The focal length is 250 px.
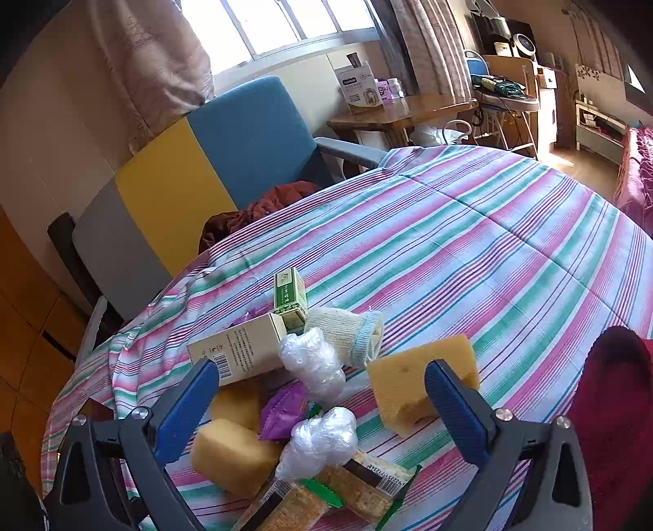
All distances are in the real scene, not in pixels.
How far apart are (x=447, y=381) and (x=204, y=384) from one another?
10.2cm

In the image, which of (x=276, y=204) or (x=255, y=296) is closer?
(x=255, y=296)

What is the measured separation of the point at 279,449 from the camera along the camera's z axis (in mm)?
164

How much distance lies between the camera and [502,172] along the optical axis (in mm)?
339

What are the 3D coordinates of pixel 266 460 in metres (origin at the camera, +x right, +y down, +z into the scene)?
(-0.041, 0.131, 0.151)

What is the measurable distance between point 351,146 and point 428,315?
64.3 cm

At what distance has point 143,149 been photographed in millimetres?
663

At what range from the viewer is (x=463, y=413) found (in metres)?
0.07

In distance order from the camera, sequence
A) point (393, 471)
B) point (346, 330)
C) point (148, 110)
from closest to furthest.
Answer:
point (393, 471) < point (346, 330) < point (148, 110)

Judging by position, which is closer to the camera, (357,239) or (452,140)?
(357,239)

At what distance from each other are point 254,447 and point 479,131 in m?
1.81

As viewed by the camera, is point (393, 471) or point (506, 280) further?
point (506, 280)

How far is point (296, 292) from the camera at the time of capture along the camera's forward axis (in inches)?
11.31

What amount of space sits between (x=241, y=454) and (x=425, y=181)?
1.533 ft

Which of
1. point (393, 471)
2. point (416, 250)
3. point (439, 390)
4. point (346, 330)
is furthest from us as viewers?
point (416, 250)

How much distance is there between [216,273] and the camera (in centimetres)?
39.6

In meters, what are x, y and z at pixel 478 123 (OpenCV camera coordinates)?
(0.939, -0.960, 1.043)

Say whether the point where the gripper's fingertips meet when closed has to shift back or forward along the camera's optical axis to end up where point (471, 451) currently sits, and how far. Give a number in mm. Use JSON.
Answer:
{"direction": "back", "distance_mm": 71}

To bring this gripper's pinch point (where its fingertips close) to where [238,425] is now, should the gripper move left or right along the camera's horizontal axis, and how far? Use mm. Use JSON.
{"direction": "left", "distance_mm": 71}

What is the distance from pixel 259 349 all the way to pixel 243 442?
85 mm

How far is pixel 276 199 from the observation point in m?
0.66

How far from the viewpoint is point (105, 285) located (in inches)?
31.39

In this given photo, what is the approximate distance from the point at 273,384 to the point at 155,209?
851mm

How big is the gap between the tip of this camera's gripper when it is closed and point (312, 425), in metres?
0.06

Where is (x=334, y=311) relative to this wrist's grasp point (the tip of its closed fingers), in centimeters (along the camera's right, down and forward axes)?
(1.1, -1.1, 10.6)

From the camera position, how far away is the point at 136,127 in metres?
0.68

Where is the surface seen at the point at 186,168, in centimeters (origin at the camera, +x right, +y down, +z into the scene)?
(-47.9, -41.7, 73.1)
